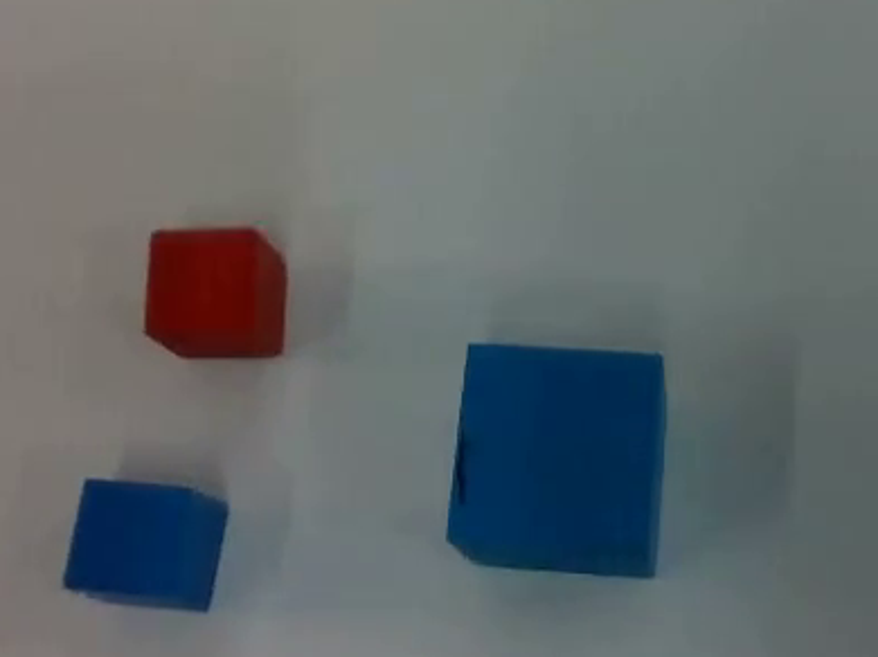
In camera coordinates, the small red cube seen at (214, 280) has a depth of 369 mm.
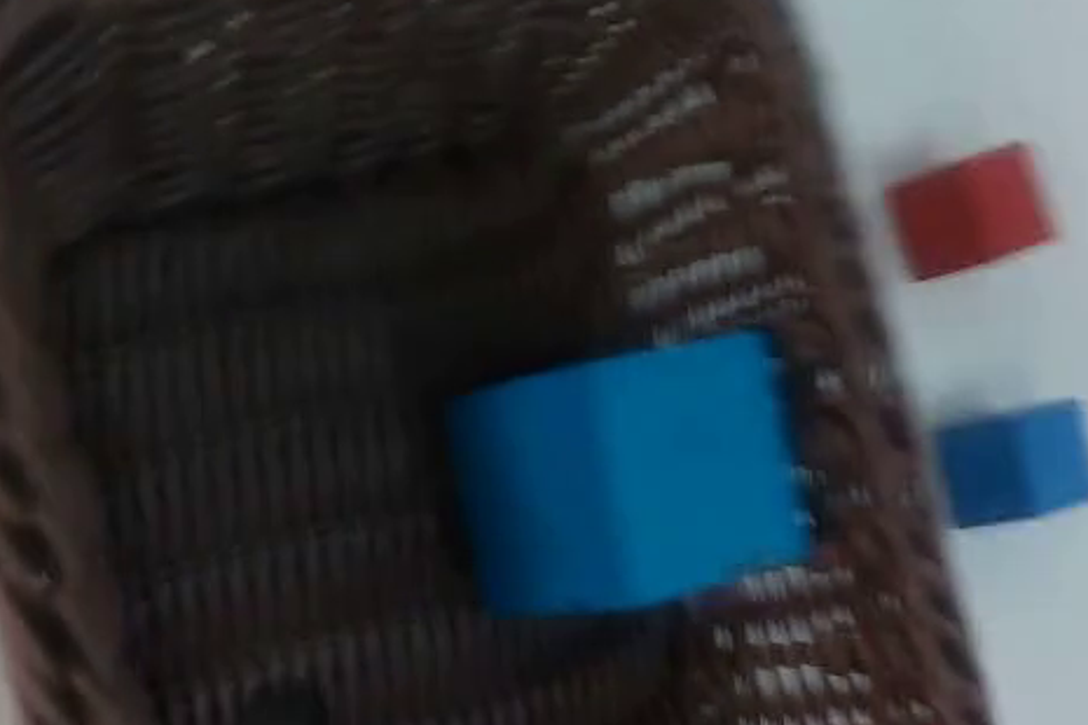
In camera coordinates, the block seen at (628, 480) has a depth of 273 mm.
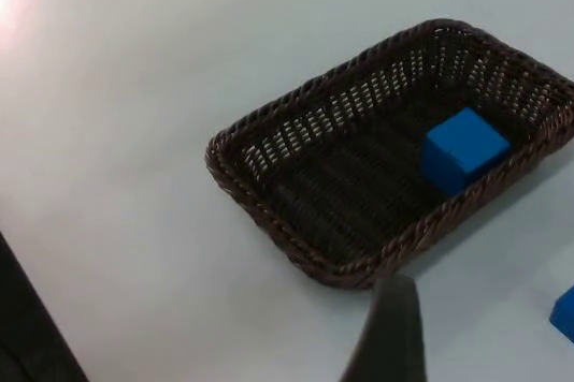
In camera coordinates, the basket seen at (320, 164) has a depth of 593 mm.
